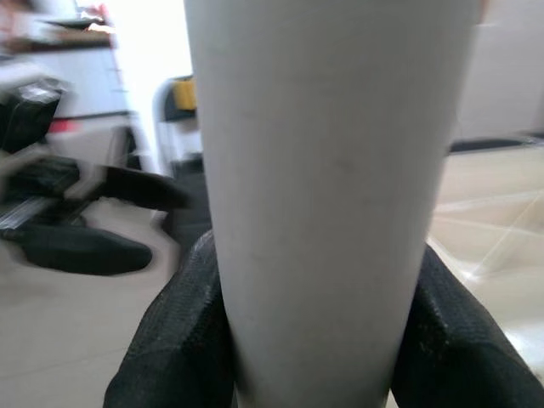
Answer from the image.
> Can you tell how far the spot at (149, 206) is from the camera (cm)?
Maybe 26.1 centimetres.
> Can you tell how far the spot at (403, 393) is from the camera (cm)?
Maybe 6.4 centimetres.
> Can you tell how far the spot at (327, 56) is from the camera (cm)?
Maybe 4.3 centimetres.
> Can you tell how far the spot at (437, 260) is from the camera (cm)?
Maybe 7.0 centimetres.
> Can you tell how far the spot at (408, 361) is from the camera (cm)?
Maybe 6.2 centimetres.
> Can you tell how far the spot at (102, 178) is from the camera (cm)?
Maybe 24.5 centimetres.
